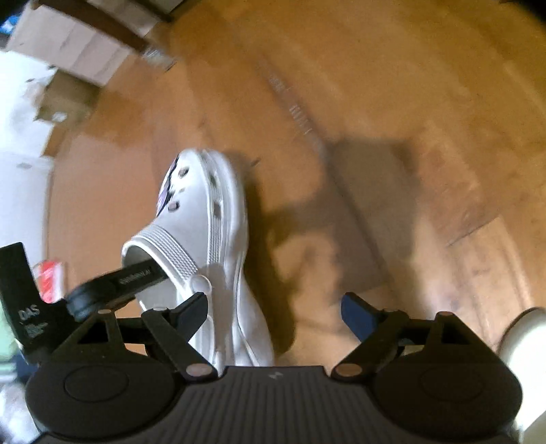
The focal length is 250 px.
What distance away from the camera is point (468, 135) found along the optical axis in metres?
0.197

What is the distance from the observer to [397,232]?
232 millimetres

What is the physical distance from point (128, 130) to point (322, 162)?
54.6 cm

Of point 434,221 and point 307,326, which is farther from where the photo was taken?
point 307,326

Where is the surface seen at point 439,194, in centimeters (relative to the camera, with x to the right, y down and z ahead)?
(16.3, -4.3, 21.3)

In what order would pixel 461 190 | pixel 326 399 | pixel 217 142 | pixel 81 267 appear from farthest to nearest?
pixel 81 267
pixel 217 142
pixel 461 190
pixel 326 399

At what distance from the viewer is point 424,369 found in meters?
0.052

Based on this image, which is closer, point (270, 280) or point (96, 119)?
point (270, 280)

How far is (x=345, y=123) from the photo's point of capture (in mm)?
269

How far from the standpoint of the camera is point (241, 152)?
0.338 m

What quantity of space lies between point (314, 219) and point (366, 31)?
297 millimetres

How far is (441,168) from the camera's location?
21.3 cm

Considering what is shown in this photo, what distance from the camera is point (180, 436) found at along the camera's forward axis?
35 millimetres

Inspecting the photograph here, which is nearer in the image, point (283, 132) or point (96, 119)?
point (283, 132)

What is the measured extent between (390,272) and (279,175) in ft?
0.562

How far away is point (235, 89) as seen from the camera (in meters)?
0.364

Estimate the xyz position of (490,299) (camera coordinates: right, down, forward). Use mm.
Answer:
(206, 60, 174)

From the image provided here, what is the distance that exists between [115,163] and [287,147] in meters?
0.502

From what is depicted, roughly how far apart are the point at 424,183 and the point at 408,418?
0.239 metres

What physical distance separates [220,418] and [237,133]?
0.363 metres

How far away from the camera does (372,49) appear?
257 mm

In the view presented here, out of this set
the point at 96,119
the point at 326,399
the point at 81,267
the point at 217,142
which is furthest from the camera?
the point at 96,119

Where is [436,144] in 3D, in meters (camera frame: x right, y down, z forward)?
(0.169, -0.098, 0.216)
